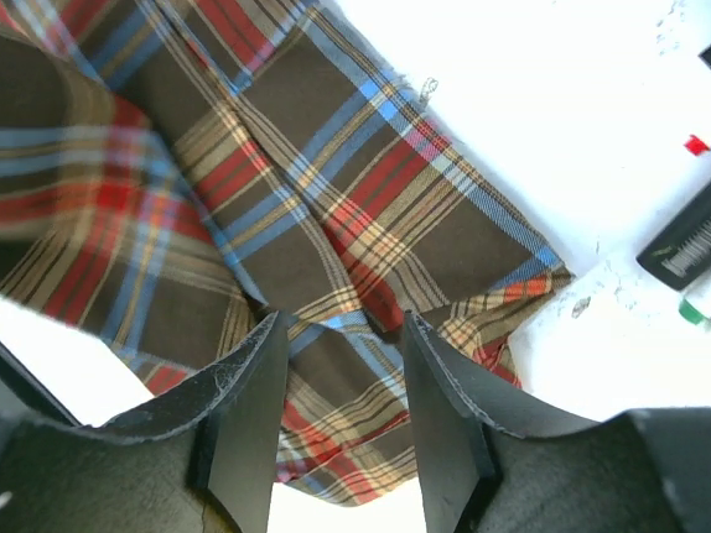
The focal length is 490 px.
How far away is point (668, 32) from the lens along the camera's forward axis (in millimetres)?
191

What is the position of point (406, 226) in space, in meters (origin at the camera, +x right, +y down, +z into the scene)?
(0.025, -0.019, 0.238)

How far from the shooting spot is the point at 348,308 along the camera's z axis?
0.799 ft

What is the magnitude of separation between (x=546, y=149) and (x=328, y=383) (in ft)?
0.564

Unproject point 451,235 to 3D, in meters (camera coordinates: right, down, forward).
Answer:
(0.045, -0.015, 0.228)

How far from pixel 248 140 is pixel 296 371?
13.5 cm

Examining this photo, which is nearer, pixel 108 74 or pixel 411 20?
pixel 411 20

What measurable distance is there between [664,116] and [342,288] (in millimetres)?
161

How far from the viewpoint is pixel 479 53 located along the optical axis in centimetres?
21.6

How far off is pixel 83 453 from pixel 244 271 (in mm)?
232

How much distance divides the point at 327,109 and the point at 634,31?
13.3cm

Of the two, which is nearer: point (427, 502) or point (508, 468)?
point (508, 468)

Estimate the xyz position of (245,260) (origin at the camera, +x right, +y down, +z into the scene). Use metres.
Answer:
(-0.061, -0.003, 0.268)

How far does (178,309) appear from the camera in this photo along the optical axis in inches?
9.90

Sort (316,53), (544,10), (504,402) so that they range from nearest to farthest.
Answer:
1. (504,402)
2. (544,10)
3. (316,53)

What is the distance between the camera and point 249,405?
0.091 meters

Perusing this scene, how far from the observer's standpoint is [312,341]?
0.274m

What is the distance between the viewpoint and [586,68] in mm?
204

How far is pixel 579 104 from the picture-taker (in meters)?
0.209

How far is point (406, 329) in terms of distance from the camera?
137mm

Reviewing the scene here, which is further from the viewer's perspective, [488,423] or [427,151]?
[427,151]

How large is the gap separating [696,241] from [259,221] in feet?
0.669

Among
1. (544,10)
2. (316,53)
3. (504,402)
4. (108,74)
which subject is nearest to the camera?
(504,402)
